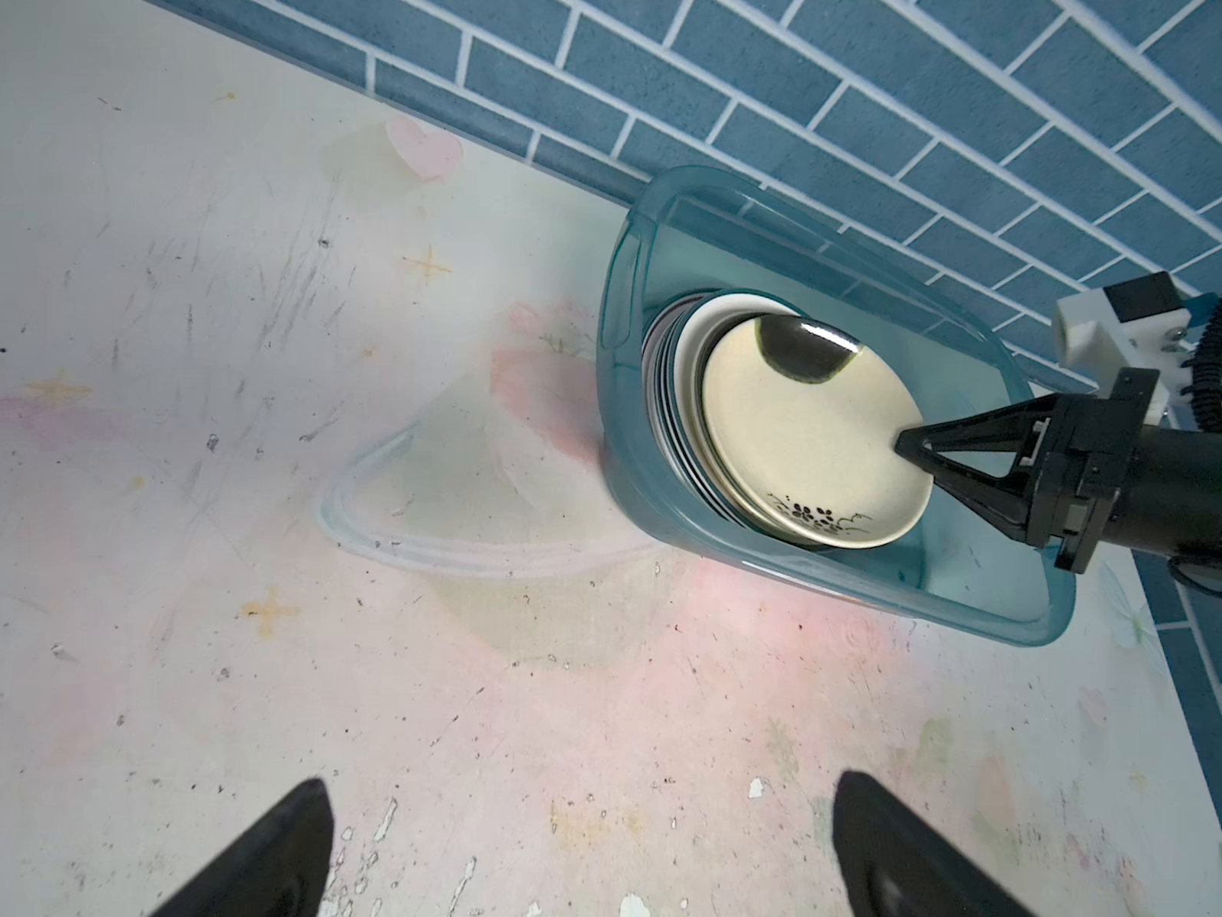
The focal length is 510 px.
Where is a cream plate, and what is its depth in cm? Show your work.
Location: (801, 437)
Endpoints: (702, 407), (906, 461)
Size in pixels = √((906 − 702)² + (461 − 407)²) = 211 px
True size ≈ 13.5 cm
Depth = focal length × true size ÷ size in pixels = 510 × 13.5 ÷ 211 = 32.6 cm
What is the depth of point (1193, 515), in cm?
21.2
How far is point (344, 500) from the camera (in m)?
0.271
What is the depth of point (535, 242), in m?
0.376
